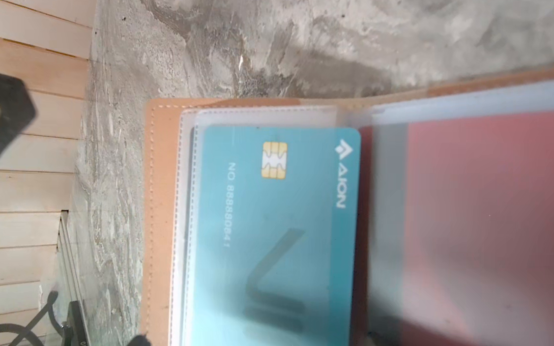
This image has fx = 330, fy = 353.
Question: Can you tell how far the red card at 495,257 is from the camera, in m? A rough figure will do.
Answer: 0.08 m

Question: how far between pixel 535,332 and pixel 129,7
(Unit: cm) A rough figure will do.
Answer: 39 cm

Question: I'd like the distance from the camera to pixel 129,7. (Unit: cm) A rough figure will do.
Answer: 33 cm

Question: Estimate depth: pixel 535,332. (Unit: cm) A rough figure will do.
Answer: 7 cm

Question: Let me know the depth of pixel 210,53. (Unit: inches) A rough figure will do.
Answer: 8 in

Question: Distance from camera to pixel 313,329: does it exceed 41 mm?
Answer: yes

